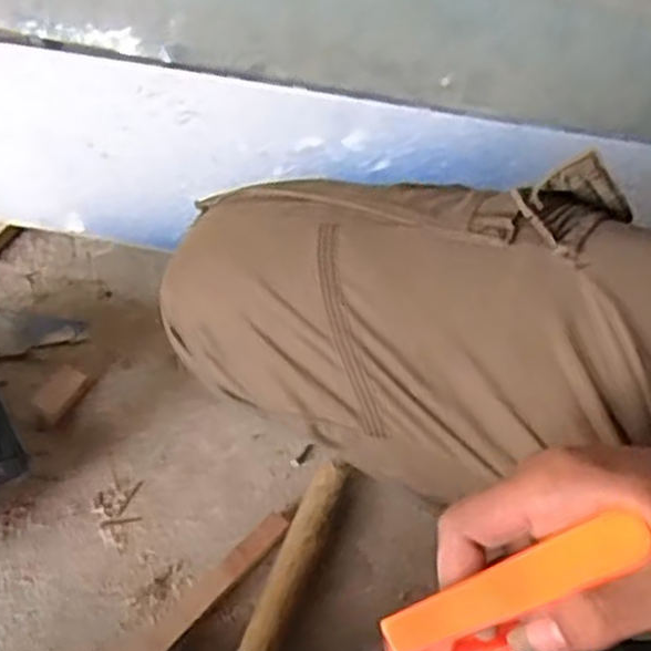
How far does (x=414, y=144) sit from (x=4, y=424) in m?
0.51

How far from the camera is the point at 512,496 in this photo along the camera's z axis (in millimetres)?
321

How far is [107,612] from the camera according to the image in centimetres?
60.6

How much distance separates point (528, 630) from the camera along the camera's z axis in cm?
30.8

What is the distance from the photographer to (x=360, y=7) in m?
0.93

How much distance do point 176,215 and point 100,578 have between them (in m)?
0.35

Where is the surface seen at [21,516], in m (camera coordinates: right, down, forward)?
(-0.238, 0.149, 0.643)

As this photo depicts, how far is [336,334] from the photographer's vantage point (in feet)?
1.47

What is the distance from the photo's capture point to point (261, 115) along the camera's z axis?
0.90 metres

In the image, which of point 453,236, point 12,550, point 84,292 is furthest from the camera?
point 84,292

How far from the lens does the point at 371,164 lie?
0.88m

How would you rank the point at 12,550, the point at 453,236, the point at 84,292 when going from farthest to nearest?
1. the point at 84,292
2. the point at 12,550
3. the point at 453,236

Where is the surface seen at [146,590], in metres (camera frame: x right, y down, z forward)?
(-0.135, 0.199, 0.619)

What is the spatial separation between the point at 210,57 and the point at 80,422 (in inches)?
17.01

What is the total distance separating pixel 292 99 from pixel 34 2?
11.23 inches

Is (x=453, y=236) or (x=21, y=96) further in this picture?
(x=21, y=96)

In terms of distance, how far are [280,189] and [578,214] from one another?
0.15 meters

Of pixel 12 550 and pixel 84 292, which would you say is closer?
pixel 12 550

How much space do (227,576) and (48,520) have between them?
5.94 inches

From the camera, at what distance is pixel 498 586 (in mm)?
305

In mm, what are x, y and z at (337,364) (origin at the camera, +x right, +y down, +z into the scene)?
(5, 22, 452)

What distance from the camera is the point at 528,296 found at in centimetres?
43.2
